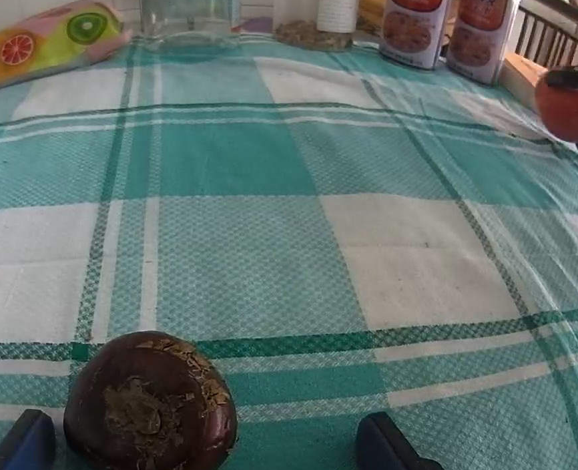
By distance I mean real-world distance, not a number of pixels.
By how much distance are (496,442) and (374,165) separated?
151 mm

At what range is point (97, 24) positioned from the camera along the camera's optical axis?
28.2 cm

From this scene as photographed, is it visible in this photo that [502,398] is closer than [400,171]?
Yes

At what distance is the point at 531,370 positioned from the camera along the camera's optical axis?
5.46 inches

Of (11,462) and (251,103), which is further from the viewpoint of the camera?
(251,103)

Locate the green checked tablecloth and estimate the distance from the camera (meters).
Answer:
(273,238), 0.167 meters

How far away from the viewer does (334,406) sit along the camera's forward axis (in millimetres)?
117

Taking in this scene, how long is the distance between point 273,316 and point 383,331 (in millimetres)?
40

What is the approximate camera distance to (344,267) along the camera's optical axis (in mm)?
160

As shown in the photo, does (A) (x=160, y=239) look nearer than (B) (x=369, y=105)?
Yes

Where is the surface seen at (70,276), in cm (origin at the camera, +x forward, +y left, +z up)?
(13.7, 8.0, -1.4)

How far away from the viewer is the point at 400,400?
12.2cm

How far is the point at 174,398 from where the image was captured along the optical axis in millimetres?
86

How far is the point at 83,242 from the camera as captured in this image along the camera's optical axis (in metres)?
0.150

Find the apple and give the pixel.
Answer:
(567,109)

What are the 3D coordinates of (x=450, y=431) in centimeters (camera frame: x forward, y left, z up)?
(11.6, -5.5, -6.0)

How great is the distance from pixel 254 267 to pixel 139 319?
0.047 meters

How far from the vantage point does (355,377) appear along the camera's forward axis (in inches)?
4.95

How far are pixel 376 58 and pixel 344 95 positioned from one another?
5.08 inches
